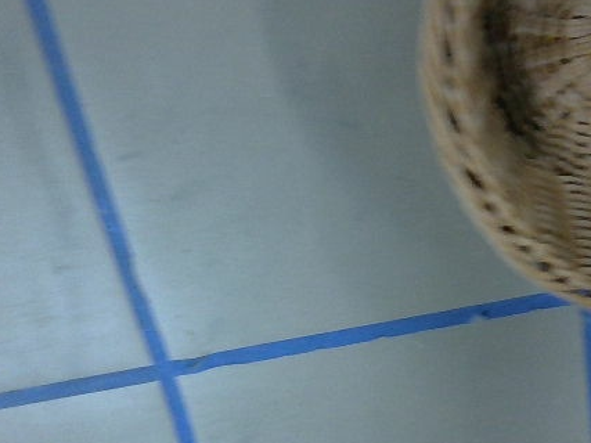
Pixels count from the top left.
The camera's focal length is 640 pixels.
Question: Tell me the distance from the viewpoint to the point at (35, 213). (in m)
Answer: 0.337 m

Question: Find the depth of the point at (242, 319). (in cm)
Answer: 35.0 cm

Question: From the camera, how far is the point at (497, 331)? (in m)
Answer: 0.346 m

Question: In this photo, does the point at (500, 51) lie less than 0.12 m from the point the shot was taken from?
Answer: No

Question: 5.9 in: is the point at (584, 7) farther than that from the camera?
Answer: Yes

